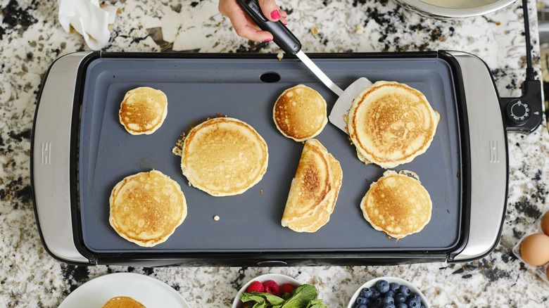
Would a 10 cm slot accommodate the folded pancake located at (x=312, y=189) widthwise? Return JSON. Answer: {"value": true}
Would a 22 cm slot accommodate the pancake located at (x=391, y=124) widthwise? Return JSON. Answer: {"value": true}
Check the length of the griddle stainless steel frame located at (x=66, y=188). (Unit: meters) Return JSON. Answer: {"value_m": 0.629}
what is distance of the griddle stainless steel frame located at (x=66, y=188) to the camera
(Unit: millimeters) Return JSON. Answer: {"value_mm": 645}
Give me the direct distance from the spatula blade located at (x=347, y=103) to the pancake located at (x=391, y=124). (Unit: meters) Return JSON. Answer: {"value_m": 0.066}
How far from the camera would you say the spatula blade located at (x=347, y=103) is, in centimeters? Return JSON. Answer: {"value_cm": 67.9}
